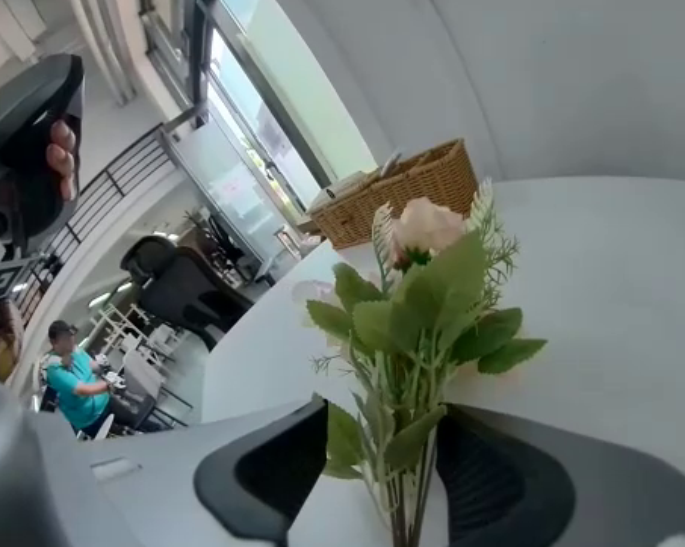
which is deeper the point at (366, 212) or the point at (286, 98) The point at (286, 98)
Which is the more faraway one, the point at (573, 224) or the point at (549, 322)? The point at (573, 224)
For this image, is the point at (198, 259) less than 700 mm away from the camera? No
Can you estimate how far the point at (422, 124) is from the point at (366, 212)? ~350 mm
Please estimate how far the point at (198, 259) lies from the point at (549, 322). ~1136 mm
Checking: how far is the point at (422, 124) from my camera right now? ~510 mm
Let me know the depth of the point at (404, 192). ~309 mm
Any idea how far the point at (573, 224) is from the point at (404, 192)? ~216 mm
